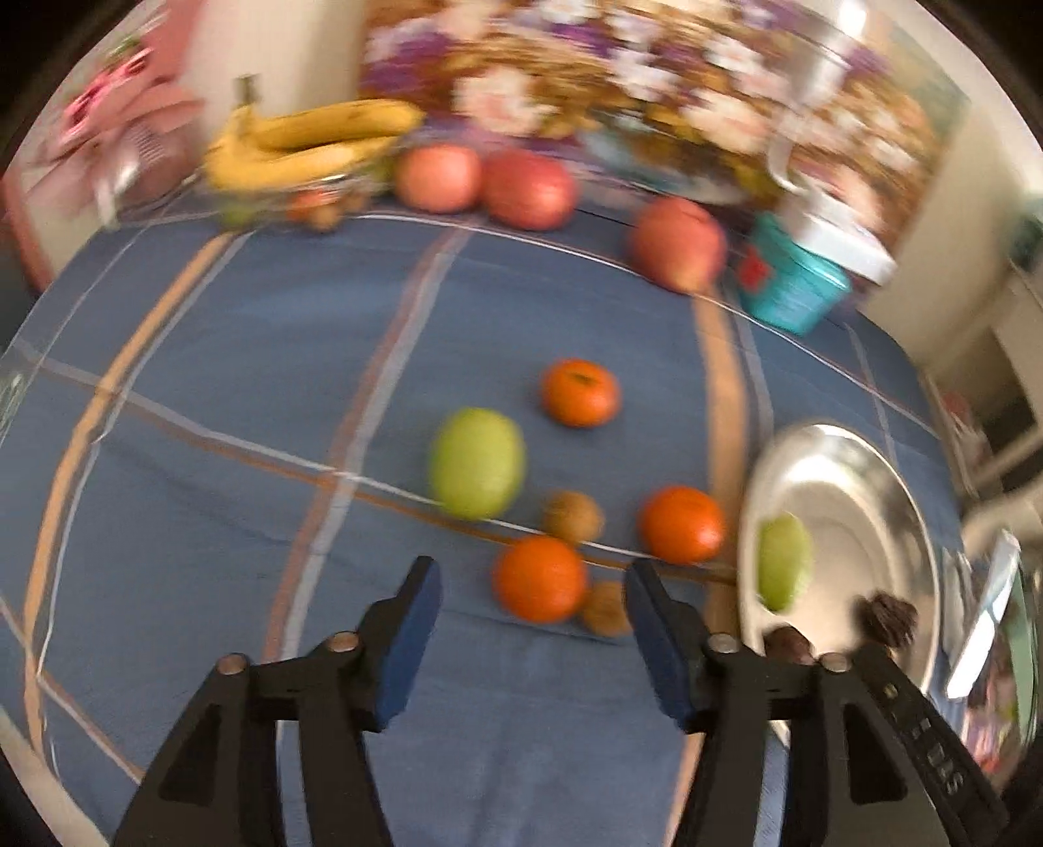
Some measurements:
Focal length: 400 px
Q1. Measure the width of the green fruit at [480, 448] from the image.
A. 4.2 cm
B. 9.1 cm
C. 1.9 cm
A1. A

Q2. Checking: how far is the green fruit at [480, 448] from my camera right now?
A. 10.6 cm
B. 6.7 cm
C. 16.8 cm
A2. C

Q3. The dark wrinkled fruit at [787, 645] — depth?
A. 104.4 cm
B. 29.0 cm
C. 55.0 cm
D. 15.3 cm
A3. D

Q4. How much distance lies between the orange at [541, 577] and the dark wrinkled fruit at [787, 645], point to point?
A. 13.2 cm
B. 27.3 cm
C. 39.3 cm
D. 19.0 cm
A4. A

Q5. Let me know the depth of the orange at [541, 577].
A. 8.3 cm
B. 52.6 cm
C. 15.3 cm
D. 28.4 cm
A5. C

